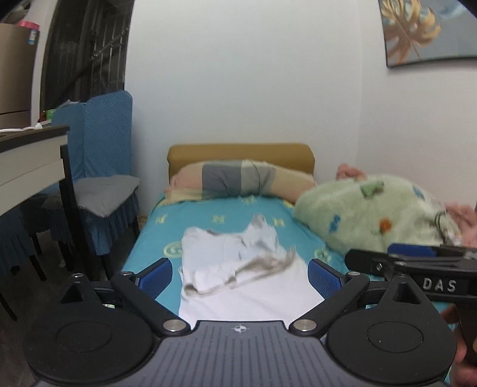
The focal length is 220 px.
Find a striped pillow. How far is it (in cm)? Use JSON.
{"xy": [238, 179], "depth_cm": 90.1}
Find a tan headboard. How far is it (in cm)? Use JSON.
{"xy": [241, 151], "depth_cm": 115.2}
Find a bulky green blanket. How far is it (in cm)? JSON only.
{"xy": [372, 214], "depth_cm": 50.3}
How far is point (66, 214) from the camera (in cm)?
70.2
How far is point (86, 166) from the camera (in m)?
1.09
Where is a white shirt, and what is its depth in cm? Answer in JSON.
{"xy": [238, 268], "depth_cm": 43.1}
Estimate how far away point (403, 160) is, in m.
0.86
